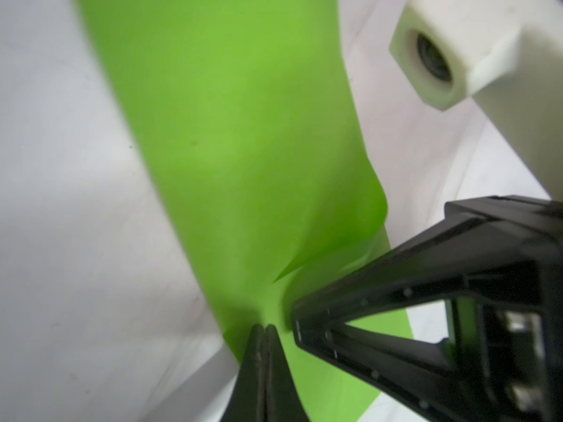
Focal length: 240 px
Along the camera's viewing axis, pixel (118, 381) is 7.3 cm out.
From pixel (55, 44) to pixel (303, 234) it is 10.1 cm.
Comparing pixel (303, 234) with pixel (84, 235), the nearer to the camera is pixel (84, 235).
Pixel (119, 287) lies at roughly 7.1 cm from the camera.
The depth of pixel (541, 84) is 6.6 cm.
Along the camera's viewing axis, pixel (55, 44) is 5.7 cm out.
